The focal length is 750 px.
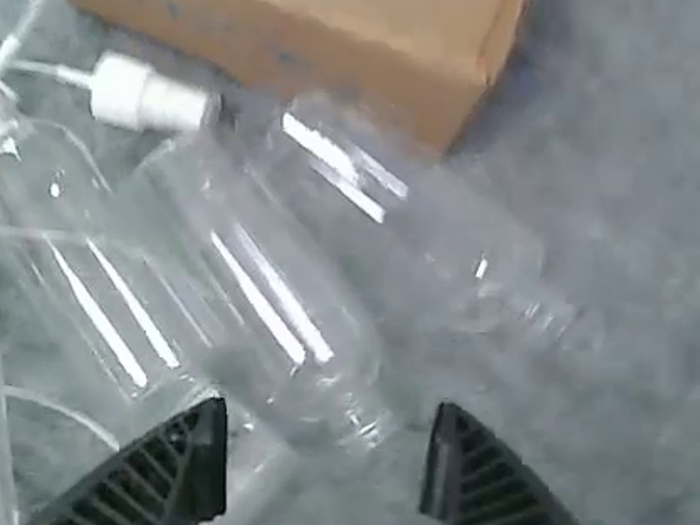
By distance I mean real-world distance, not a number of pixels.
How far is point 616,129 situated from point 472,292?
9.7 cm

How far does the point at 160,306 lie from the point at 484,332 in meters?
0.115

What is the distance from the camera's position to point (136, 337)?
0.829 ft

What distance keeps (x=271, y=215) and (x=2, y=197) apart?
95 millimetres

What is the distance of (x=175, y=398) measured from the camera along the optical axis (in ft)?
0.812

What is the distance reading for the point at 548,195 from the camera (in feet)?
0.981

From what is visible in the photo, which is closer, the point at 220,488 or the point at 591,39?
the point at 220,488

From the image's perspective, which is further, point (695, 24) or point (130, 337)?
point (695, 24)

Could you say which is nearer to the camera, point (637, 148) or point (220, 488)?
point (220, 488)

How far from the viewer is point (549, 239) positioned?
0.957 feet

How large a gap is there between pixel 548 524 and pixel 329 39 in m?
0.187

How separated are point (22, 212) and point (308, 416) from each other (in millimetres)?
124

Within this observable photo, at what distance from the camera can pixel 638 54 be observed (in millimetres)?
334

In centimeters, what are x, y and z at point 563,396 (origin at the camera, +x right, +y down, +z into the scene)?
(7.5, 4.7, 27.0)

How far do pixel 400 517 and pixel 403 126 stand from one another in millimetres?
137

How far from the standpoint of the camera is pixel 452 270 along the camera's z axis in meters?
0.280

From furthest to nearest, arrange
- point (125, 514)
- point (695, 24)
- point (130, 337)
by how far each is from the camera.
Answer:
1. point (695, 24)
2. point (130, 337)
3. point (125, 514)

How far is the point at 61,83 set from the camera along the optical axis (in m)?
0.283

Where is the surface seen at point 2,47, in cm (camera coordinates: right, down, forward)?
(-13.2, -8.1, 28.4)

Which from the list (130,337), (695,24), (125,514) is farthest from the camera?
(695,24)

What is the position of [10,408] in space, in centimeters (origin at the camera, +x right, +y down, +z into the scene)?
(-11.0, 4.7, 23.8)

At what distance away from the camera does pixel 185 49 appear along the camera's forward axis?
28.7 cm

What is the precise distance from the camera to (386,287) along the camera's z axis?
274 mm
